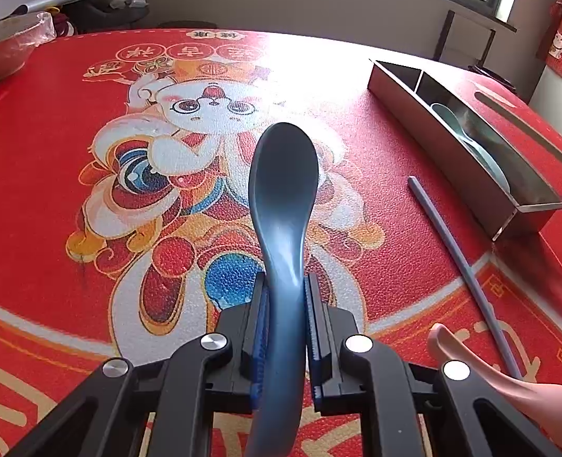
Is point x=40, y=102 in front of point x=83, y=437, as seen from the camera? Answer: No
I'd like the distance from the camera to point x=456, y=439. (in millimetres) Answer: 51 mm
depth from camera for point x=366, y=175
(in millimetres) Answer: 249 mm
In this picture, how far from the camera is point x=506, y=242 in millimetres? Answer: 220 mm
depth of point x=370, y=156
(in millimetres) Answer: 269 mm
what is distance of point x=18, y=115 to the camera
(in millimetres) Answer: 237 mm
